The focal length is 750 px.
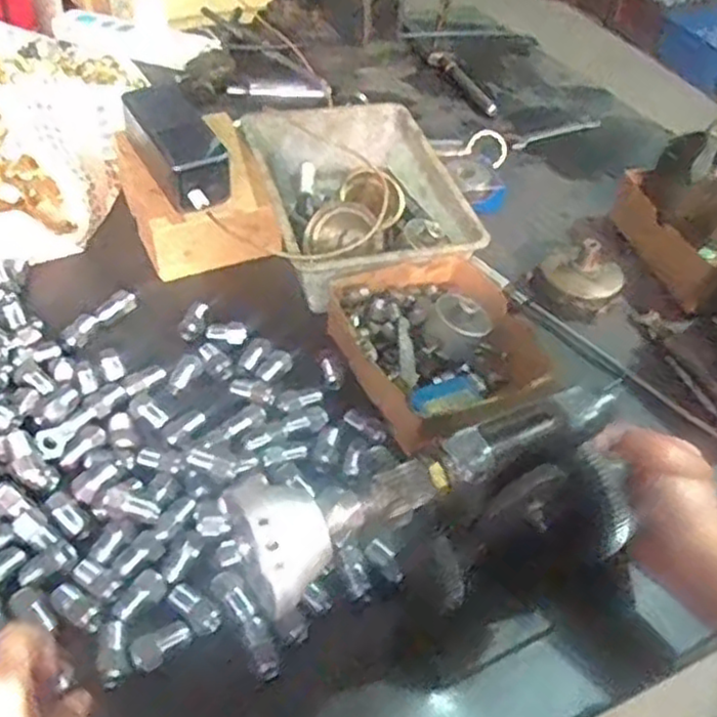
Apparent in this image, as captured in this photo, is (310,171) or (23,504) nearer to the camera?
(23,504)

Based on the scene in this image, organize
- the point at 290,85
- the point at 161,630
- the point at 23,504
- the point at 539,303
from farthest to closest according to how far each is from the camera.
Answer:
the point at 290,85
the point at 539,303
the point at 23,504
the point at 161,630

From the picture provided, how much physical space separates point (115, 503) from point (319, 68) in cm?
73.1

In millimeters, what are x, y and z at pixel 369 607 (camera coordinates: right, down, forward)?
(7, 155, 465)

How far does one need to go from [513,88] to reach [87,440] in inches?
30.11

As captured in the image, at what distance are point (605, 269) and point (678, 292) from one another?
8.0cm

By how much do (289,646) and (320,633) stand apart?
20 mm

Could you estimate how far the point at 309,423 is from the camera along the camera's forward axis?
0.555 meters

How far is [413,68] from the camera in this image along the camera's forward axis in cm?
104.6

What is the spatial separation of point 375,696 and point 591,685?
0.438ft

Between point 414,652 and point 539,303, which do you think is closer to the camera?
point 414,652

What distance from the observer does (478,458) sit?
0.344m

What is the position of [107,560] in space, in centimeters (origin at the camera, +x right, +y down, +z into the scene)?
(-15.7, 12.6, 46.6)

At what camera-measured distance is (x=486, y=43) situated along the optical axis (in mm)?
1019

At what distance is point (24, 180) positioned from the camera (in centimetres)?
72.5

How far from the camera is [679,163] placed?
745 millimetres

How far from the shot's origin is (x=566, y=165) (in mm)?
1021

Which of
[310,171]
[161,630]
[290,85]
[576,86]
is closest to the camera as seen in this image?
[161,630]

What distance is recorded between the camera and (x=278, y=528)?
0.297m

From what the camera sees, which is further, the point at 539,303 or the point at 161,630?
the point at 539,303

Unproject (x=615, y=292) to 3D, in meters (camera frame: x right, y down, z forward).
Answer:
(0.241, -0.062, 0.698)

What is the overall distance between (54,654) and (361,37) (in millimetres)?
810

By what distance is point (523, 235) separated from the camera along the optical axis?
77.2 centimetres
